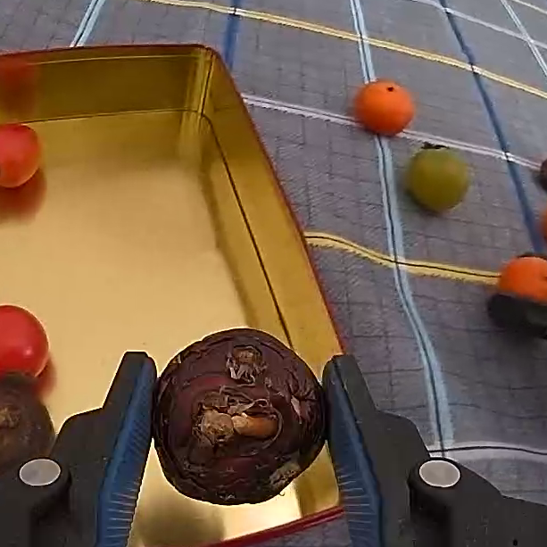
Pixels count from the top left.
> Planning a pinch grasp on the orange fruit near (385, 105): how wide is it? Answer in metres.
Probably around 0.037 m.
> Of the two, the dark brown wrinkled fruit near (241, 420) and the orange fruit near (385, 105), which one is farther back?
the orange fruit
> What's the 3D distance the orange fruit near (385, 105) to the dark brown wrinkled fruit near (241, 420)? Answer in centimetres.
It comes to 26.4 cm.
